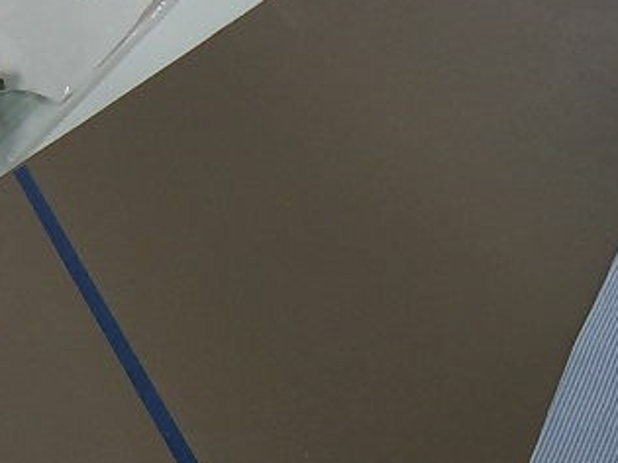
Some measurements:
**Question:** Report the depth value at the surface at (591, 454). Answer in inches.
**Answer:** Roughly 17.7 inches.

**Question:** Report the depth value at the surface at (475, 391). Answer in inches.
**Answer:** Roughly 18.8 inches.

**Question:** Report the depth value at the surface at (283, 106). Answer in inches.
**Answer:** Roughly 23.8 inches.

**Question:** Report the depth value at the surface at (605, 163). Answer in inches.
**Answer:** Roughly 20.7 inches.

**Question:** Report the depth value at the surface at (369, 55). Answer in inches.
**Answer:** Roughly 23.9 inches.

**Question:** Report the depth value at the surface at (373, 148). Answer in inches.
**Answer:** Roughly 22.5 inches.

